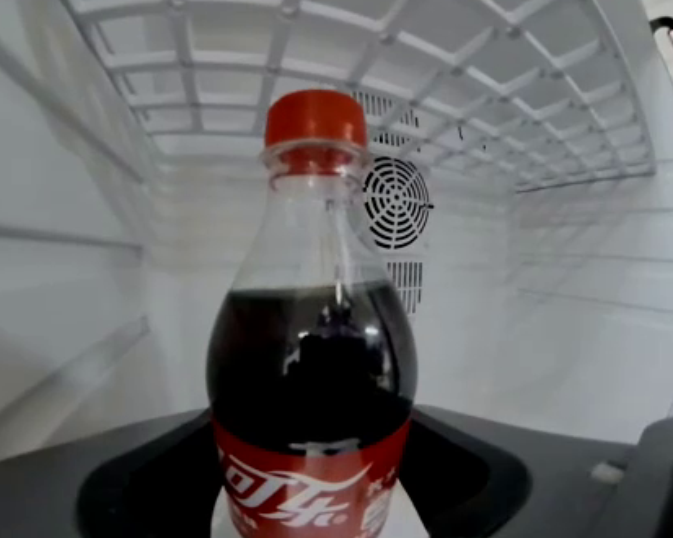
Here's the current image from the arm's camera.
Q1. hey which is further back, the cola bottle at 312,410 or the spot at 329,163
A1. spot at 329,163

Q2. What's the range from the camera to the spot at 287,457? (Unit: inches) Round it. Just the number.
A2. 3

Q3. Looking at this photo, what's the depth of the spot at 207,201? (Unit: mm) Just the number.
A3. 144

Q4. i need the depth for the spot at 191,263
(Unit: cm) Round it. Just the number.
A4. 14

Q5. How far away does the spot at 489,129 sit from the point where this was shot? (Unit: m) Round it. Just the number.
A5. 0.14

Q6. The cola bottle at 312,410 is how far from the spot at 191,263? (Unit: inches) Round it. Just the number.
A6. 5

